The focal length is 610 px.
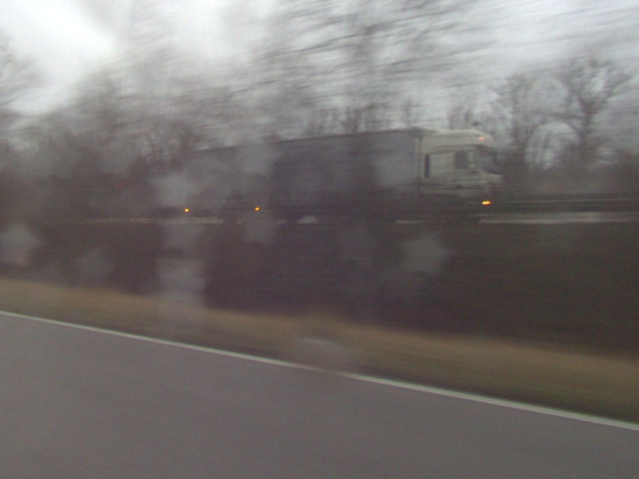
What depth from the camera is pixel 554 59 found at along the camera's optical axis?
12664 millimetres

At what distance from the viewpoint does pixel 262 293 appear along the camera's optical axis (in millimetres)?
12617

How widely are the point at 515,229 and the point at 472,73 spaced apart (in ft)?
9.39

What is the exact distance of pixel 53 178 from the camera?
15.3 meters

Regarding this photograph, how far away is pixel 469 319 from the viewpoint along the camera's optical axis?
995 centimetres

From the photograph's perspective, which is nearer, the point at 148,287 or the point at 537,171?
the point at 537,171

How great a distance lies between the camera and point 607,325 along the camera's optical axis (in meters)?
9.00

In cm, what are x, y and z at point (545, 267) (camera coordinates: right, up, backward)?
(334, -40, -992)

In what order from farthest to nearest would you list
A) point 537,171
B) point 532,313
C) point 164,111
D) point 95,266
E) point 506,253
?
point 95,266 > point 164,111 > point 537,171 > point 506,253 > point 532,313

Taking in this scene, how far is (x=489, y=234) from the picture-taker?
34.7 ft

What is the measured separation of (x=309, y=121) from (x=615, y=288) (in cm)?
609

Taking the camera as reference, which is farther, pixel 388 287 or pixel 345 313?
pixel 345 313

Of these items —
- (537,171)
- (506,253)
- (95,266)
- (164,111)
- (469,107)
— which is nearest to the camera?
(506,253)

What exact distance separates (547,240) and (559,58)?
4.16 metres

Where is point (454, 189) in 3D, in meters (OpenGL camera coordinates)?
(2.23, 0.83, -10.82)

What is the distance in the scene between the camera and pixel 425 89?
11823 mm

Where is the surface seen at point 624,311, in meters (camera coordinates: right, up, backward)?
(4.10, -0.94, -9.18)

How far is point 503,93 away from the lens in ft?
38.1

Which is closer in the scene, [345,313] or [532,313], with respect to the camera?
[532,313]

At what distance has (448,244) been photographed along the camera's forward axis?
11.1m

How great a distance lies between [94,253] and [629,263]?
34.8ft

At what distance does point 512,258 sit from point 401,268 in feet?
5.72

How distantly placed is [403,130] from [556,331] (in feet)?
14.5
